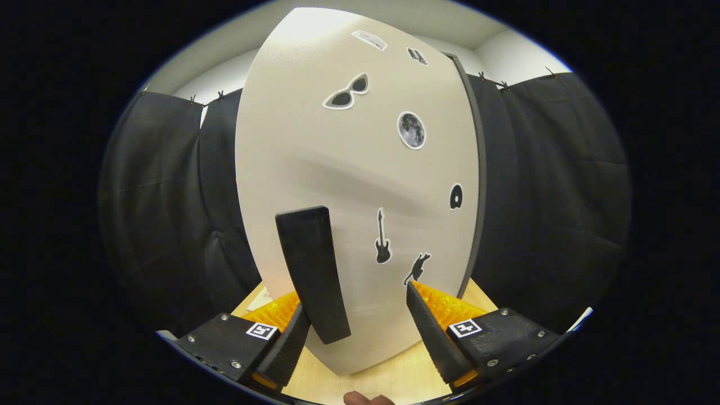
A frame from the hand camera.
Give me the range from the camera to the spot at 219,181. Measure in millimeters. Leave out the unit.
752
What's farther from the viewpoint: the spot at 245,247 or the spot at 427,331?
spot at 245,247
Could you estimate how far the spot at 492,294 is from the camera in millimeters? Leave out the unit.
882
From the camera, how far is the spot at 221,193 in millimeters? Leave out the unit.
762
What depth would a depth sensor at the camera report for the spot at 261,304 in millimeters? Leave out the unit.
492
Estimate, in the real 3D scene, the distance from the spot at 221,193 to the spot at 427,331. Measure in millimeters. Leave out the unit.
1061
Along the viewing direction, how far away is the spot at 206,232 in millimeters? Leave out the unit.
729
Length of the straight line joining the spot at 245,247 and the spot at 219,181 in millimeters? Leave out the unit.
432
